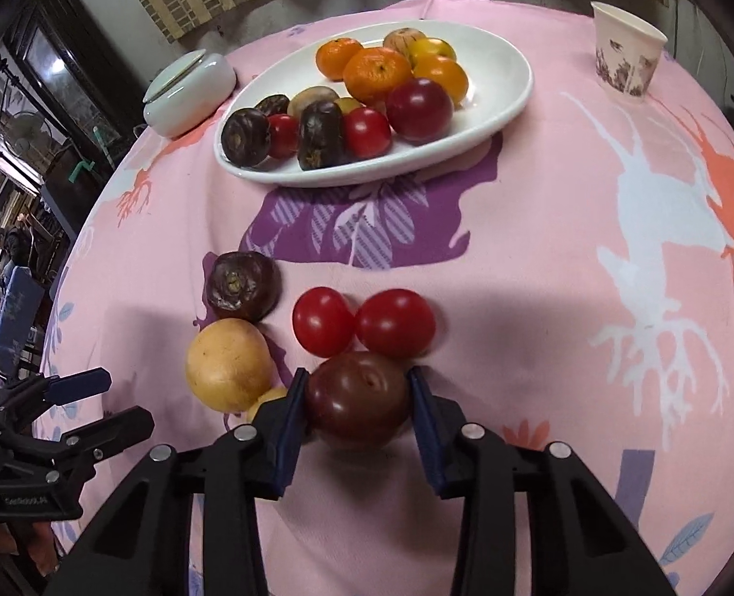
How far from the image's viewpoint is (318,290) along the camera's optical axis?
0.128 meters

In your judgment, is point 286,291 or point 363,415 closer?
point 363,415

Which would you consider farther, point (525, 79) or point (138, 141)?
point (138, 141)

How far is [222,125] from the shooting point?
0.205 metres

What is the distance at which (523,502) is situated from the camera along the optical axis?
9.1 centimetres

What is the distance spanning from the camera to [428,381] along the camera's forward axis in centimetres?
12.3

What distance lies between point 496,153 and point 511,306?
0.325ft

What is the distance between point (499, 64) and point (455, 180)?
0.133 metres

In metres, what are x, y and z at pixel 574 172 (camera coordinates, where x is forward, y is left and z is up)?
(0.136, -0.125, 0.075)

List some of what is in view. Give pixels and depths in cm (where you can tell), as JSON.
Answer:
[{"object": "pale lidded ceramic jar", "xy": [189, 93], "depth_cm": 25.0}, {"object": "paper cup", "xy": [627, 51]}, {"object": "white oval plate", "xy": [506, 105]}, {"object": "dark chestnut", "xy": [243, 286], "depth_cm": 14.6}, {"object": "dark plum-coloured tomato", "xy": [357, 399], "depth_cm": 9.6}, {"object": "small yellow fruit", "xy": [267, 397]}]

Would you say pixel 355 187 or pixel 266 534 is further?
pixel 355 187

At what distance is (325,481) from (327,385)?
5.5 centimetres

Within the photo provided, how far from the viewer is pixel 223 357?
0.116 m

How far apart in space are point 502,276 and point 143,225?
0.315m

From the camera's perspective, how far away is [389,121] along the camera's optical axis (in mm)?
153

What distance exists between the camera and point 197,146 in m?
0.260

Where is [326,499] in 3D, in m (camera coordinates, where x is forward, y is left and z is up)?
(0.113, 0.018, -0.092)

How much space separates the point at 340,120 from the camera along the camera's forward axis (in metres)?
0.146
